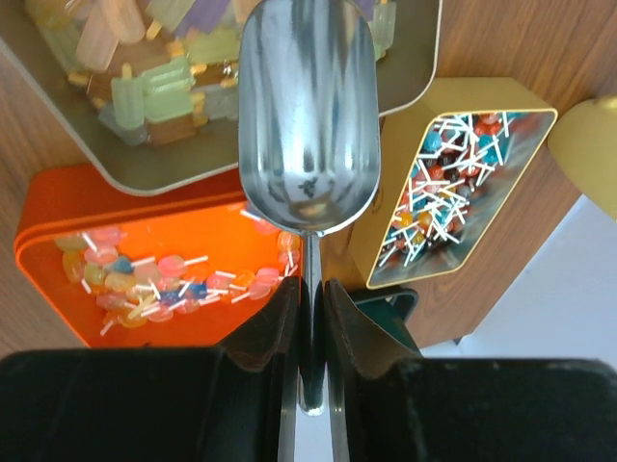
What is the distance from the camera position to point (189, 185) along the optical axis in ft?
0.763

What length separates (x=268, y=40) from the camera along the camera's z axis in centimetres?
14.2

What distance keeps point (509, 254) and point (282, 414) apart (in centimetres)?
54.0

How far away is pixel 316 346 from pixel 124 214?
0.497ft

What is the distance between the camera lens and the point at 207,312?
0.378 metres

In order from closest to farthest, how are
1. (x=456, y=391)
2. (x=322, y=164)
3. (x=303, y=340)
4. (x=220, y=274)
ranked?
(x=456, y=391)
(x=303, y=340)
(x=322, y=164)
(x=220, y=274)

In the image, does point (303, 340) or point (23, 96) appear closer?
point (303, 340)

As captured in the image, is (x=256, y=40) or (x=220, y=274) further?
(x=220, y=274)

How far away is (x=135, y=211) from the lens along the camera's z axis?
21.8cm

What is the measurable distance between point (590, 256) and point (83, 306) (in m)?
0.575

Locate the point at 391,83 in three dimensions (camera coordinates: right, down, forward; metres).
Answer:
(0.046, -0.093, 0.228)

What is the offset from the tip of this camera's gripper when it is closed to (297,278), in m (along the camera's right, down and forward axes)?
(-0.005, -0.003, -0.012)

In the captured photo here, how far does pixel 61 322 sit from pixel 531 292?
624 mm

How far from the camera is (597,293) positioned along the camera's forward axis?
48.8cm

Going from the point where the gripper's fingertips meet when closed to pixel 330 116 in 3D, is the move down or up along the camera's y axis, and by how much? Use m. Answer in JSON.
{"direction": "up", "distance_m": 0.064}

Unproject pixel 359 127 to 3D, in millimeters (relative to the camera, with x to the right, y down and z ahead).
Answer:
(17, -42, 146)

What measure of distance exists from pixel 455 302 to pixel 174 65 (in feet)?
1.752

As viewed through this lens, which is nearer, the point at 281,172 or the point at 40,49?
the point at 281,172

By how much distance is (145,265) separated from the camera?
315mm

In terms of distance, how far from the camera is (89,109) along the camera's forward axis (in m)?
0.201

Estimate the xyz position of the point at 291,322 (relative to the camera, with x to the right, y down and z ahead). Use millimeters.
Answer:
(-6, 22, 97)

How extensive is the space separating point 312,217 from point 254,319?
5.9 cm

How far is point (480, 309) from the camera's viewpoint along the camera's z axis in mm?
660

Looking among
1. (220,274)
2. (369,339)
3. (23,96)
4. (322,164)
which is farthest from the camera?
(220,274)

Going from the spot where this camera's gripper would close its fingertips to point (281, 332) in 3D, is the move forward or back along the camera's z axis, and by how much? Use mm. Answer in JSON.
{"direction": "back", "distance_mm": 60}

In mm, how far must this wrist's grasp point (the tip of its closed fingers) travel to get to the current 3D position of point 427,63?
140

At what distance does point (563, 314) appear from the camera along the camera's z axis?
1.783 ft
